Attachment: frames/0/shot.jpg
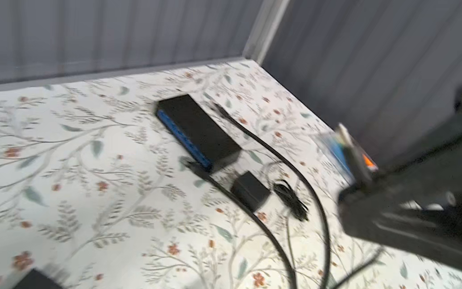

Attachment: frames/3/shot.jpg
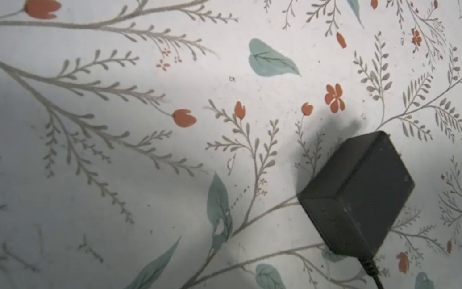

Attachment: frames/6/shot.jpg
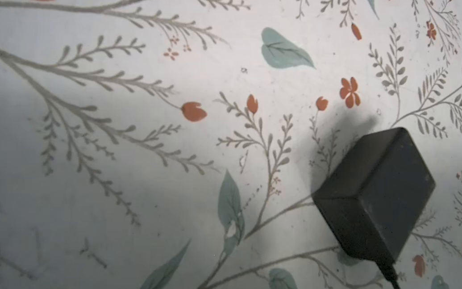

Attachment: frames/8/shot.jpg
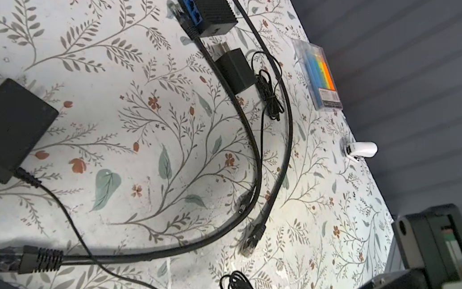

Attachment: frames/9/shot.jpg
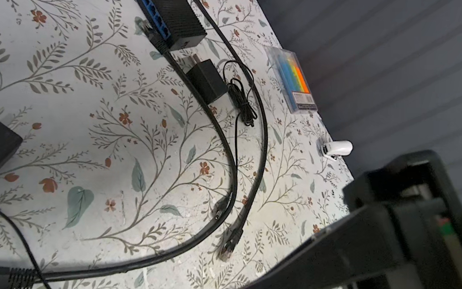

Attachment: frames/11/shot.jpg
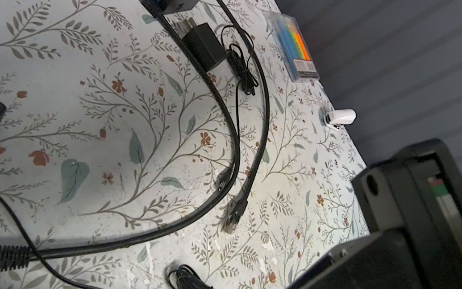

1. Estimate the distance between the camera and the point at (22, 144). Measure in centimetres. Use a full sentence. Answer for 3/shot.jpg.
As far as I can tell, the point at (22, 144) is 9.9 centimeters from the camera.
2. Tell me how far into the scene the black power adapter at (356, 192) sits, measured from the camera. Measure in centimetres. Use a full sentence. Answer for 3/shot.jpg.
The camera is separated from the black power adapter at (356, 192) by 13.1 centimeters.
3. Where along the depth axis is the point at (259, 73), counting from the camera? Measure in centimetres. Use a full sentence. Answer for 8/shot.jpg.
The point at (259, 73) sits 43.5 centimeters from the camera.
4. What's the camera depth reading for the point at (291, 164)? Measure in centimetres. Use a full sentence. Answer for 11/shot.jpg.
The range from the camera to the point at (291, 164) is 45.8 centimeters.
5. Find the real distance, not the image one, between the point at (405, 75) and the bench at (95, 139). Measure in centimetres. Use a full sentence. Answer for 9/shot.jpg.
The estimated distance from the bench at (95, 139) to the point at (405, 75) is 60.3 centimeters.
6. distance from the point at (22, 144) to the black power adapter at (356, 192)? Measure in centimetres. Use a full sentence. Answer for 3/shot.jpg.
The segment joining the point at (22, 144) and the black power adapter at (356, 192) has a length of 12.9 centimeters.
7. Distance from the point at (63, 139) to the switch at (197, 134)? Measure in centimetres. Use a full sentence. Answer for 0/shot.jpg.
The switch at (197, 134) and the point at (63, 139) sit about 17.8 centimeters from each other.
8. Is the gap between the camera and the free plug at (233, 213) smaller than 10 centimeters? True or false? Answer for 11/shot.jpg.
False
